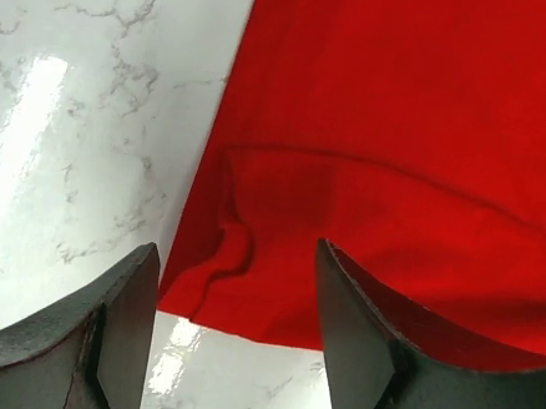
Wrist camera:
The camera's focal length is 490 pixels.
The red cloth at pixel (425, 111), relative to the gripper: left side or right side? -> For alignment with the red cloth at pixel (425, 111), the direction of travel is right.
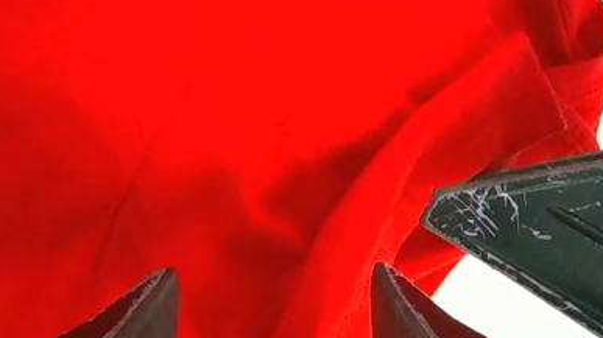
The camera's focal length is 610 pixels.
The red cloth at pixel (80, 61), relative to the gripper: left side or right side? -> For alignment with the red cloth at pixel (80, 61), the direction of travel is left.
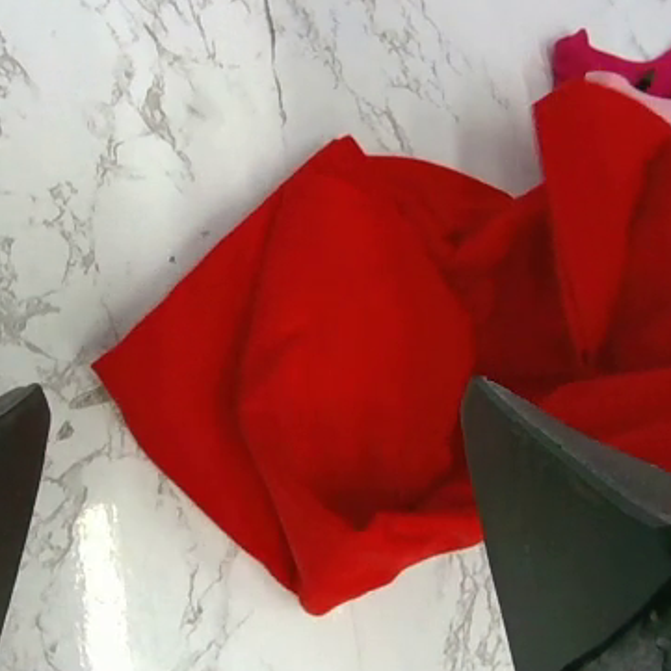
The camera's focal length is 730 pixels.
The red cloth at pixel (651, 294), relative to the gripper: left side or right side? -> For alignment with the red cloth at pixel (651, 294), the direction of travel is right.
